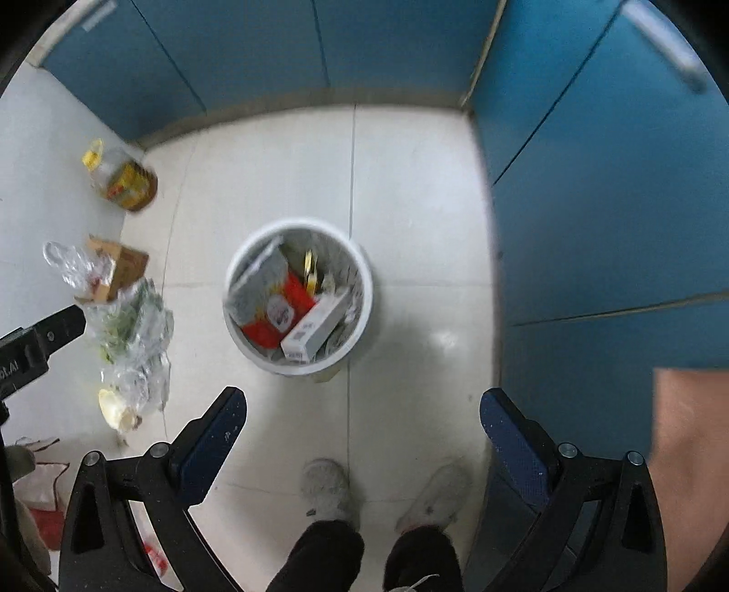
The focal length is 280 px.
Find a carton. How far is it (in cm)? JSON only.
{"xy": [314, 328], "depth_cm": 46.5}
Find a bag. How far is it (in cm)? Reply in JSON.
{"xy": [279, 309], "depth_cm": 50.4}
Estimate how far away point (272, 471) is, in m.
0.646
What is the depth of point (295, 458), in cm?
64.8
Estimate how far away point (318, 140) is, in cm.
72.6
